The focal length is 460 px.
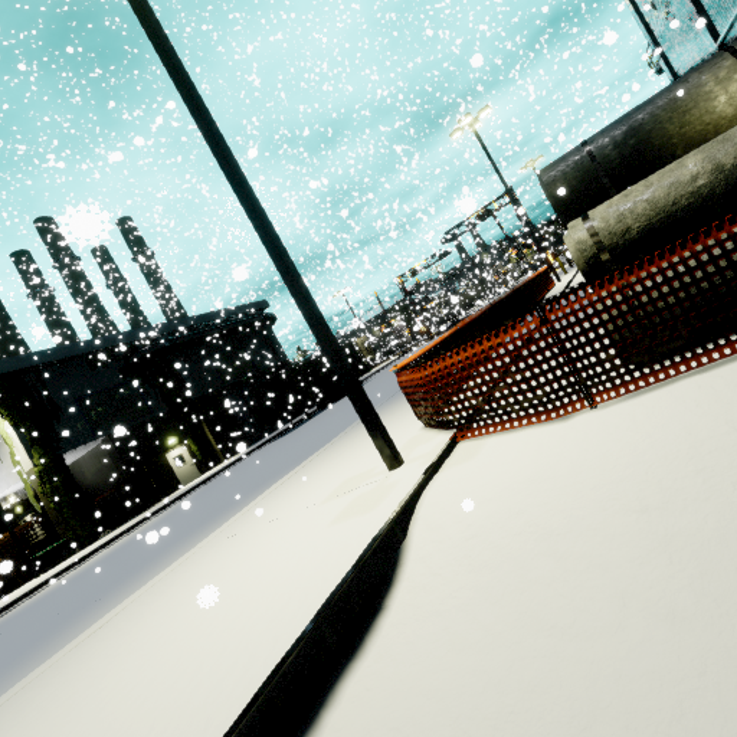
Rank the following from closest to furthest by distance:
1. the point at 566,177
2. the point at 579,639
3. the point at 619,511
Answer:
the point at 579,639 < the point at 619,511 < the point at 566,177

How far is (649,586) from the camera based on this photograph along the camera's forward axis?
2.53 m

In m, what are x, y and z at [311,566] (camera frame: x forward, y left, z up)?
(4.47, 0.52, -1.83)

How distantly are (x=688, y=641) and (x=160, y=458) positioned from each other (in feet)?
105

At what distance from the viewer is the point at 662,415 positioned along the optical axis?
373cm

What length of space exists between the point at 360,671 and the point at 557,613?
1.52 meters

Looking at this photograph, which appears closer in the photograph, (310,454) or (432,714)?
(432,714)

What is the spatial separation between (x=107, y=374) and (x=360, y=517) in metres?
29.6

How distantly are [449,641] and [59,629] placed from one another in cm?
1002

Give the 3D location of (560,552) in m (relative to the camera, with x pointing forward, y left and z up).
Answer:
(3.06, -1.27, -1.20)

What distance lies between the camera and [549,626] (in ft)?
8.99

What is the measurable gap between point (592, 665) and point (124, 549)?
18620 mm

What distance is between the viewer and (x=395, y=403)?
41.8ft

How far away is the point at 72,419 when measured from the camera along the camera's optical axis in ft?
89.7

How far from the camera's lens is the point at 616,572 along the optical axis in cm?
270

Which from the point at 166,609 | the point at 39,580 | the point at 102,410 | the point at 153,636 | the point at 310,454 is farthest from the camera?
the point at 102,410

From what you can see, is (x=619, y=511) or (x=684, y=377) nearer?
(x=619, y=511)

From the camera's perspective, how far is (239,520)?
8.80m

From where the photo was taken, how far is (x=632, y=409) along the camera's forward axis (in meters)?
4.15

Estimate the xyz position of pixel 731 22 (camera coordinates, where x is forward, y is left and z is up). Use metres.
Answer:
(12.53, -10.82, 10.31)

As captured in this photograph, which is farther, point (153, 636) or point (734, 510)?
point (153, 636)

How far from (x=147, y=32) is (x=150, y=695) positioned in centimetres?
747

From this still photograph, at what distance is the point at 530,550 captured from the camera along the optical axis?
3.26 meters
